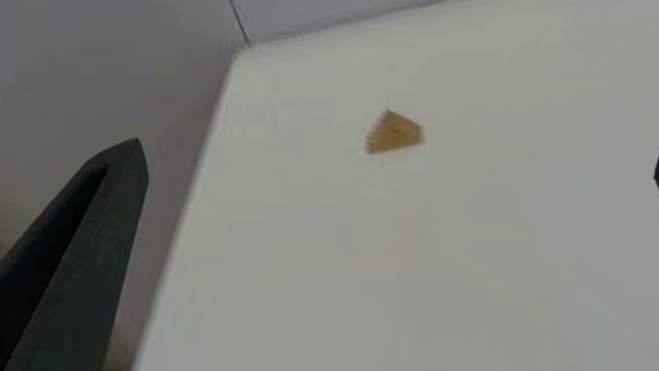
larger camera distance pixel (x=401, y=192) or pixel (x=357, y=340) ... pixel (x=401, y=192)
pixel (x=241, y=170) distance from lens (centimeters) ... 61.3
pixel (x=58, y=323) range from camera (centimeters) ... 8.3
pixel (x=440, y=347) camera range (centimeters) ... 41.5
